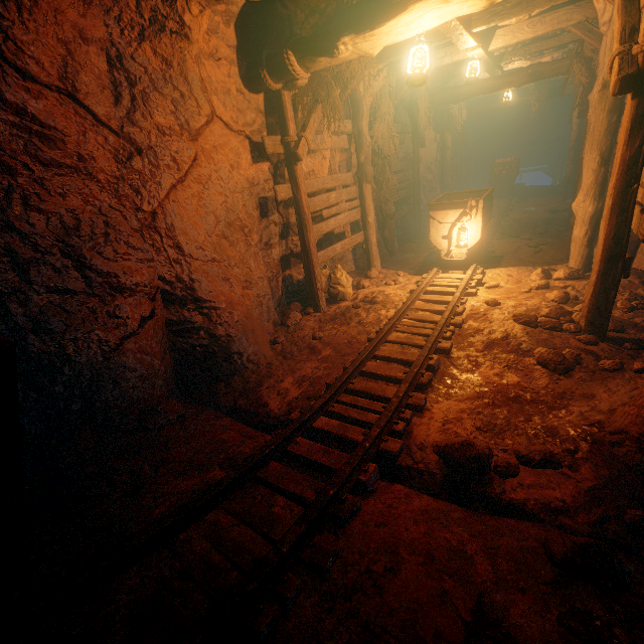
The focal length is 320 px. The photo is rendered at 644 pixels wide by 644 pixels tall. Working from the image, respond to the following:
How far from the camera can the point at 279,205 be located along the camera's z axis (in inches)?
231

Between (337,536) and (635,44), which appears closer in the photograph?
(337,536)

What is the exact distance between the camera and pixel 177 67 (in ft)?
12.2

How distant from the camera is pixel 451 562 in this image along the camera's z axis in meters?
1.88

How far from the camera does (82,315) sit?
10.9 ft

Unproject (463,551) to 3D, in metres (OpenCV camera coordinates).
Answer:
(0.86, 1.40, 1.96)

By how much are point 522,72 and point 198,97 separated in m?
8.35

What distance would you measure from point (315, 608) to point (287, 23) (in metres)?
6.07

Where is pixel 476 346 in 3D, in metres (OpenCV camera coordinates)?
(2.09, 0.33, 4.36)

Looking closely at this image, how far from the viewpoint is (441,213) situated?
6492 mm

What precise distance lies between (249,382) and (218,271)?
1642 mm

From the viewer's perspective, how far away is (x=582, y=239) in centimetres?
564

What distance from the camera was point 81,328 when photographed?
3303 mm

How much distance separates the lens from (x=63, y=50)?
2.99m

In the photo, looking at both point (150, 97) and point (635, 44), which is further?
point (150, 97)

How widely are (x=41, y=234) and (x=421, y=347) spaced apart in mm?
4444

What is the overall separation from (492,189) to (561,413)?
553 cm

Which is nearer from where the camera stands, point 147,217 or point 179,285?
point 147,217

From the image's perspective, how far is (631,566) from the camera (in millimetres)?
1882

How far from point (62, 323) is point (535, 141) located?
26.1 metres

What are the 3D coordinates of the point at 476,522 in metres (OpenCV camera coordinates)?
(1.07, 1.40, 2.24)

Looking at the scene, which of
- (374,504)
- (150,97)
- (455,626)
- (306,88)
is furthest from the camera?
(306,88)

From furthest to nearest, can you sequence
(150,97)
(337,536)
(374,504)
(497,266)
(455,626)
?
(497,266) > (150,97) > (374,504) > (337,536) > (455,626)
